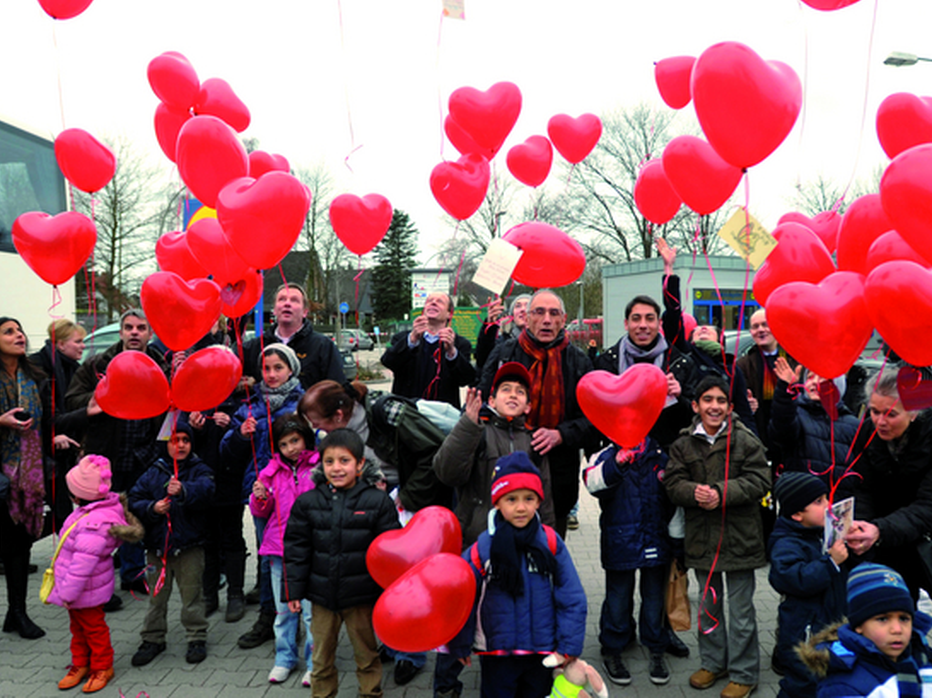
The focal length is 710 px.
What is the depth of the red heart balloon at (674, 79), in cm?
450.0
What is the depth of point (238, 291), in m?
4.285
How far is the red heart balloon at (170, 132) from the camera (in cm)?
459.4
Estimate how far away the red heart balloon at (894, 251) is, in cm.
307.0
